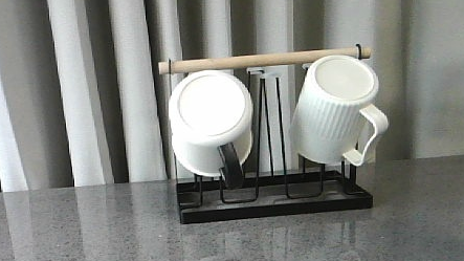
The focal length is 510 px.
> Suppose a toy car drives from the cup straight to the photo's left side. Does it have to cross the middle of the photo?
yes
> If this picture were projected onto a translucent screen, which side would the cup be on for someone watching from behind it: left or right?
left
